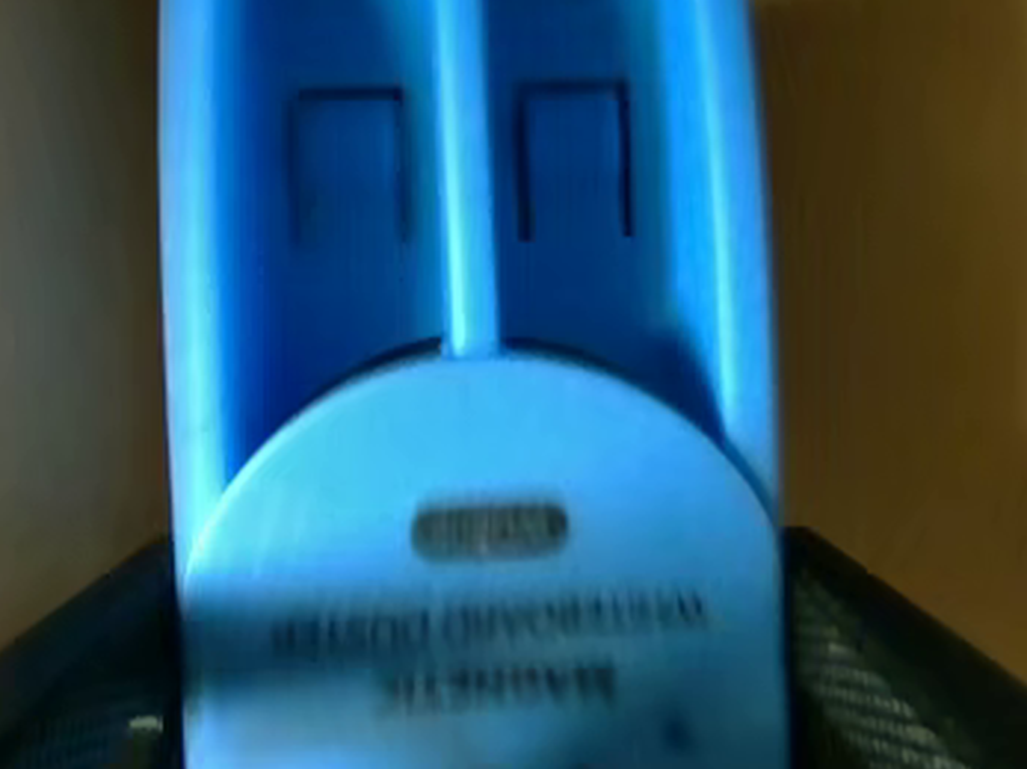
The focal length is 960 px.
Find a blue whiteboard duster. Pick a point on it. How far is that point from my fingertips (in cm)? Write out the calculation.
Where the fingertips would meet: at (477, 602), depth ≈ 9.5 cm
Blue whiteboard duster: at (472, 403), depth ≈ 8.0 cm
Forward = object depth - fingertip depth = 8.0 - 9.5 = -1.5 cm
Right of the fingertips ≈ 0.0 cm
Down from the fingertips ≈ -2.2 cm
Distance = √(forward² + right² + down²) = √((-1.5)² + 0.0² + (-2.2)²) = 2.7 cm
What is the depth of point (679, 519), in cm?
8.0
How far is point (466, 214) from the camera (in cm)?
8.3
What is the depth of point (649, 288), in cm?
9.2
